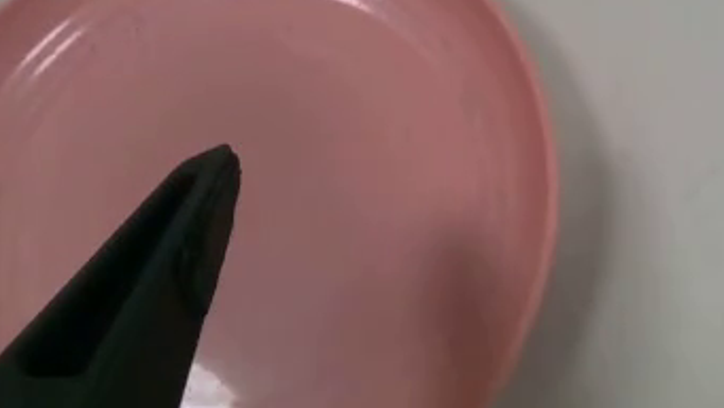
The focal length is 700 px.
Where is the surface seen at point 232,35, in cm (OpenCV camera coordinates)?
(-3.6, -4.8, 20.4)

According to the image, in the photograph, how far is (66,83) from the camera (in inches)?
8.43

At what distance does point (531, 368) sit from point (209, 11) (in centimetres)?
13.5

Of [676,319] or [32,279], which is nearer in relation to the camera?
[676,319]

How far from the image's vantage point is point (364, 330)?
0.169 m

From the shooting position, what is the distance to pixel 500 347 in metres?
0.150

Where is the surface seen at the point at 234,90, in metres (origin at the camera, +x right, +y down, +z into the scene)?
(-0.035, -0.032, 0.198)

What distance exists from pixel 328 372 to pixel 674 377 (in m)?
0.080

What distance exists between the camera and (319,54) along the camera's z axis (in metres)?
0.195

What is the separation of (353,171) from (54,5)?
0.109 m

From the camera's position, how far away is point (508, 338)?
14.9 centimetres

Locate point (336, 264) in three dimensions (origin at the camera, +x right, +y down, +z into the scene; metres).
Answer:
(-0.006, 0.015, 0.176)

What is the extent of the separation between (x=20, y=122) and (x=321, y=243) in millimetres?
100

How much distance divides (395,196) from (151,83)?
81 millimetres

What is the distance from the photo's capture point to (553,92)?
0.175 metres

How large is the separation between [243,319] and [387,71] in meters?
0.075

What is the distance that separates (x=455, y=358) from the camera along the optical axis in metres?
0.155

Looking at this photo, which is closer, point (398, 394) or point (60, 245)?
point (398, 394)

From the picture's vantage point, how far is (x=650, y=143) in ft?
0.539

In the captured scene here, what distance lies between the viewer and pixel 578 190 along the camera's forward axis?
16.6 cm
